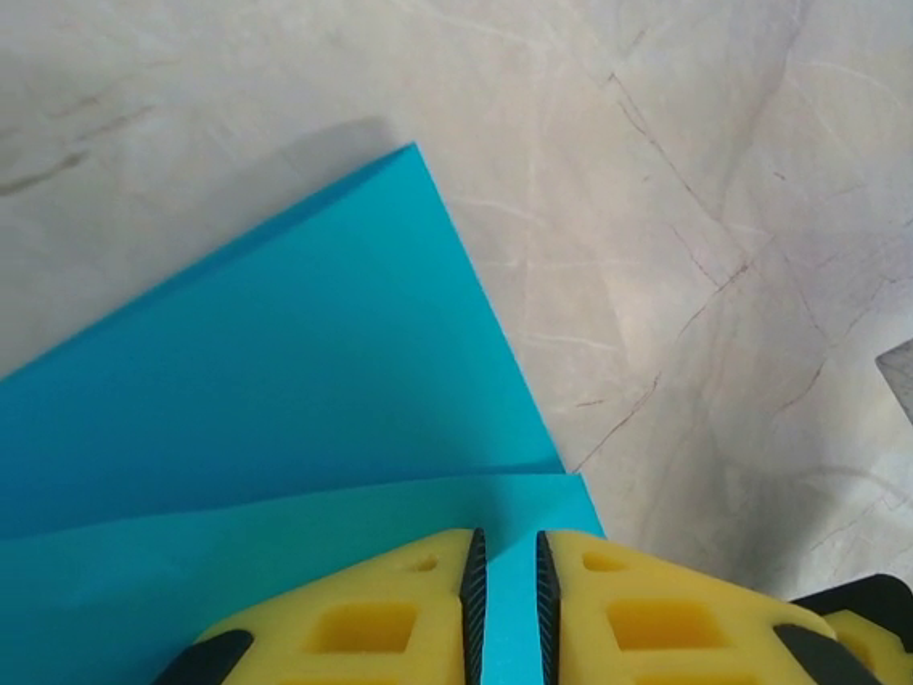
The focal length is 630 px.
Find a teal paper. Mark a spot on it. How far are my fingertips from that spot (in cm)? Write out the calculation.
Where the fingertips would meet: pixel (510, 562), depth ≈ 9.3 cm
Teal paper: pixel (330, 354), depth ≈ 7.7 cm
Forward = object depth - fingertip depth = 7.7 - 9.3 = -1.6 cm
Right of the fingertips ≈ -2.2 cm
Down from the fingertips ≈ -3.1 cm
Straight-line distance = √(forward² + right² + down²) = √((-1.6)² + (-2.2)² + (-3.1)²) = 4.1 cm
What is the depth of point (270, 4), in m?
0.07
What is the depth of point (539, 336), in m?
0.10
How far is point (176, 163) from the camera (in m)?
0.07
